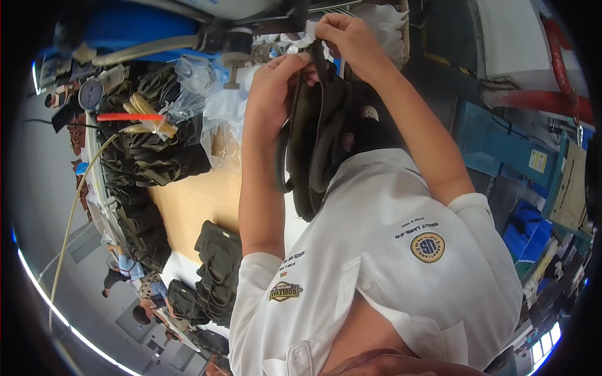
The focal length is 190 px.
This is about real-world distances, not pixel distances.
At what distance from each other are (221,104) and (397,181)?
1.330ft

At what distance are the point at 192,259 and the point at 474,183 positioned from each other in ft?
6.058

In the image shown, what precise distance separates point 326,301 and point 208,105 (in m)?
0.433

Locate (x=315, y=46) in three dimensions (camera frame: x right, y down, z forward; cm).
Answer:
(1.2, -18.1, 21.1)

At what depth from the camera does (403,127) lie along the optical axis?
0.868 feet

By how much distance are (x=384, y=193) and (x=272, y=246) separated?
8.57 inches

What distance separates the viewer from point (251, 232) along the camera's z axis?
1.047 ft

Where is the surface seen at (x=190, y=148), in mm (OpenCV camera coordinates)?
(-358, -102, 516)

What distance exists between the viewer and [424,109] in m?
0.220

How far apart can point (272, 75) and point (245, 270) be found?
0.291 meters

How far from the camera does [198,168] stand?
552 mm

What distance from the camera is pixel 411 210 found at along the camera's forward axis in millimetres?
253

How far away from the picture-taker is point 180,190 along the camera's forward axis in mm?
677

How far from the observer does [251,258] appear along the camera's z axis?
0.985 ft

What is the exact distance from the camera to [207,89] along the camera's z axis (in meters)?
0.349

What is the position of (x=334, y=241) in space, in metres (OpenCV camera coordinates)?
(0.040, 0.082, 0.256)

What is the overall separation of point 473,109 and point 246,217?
1417 millimetres

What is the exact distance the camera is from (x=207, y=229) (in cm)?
65.7
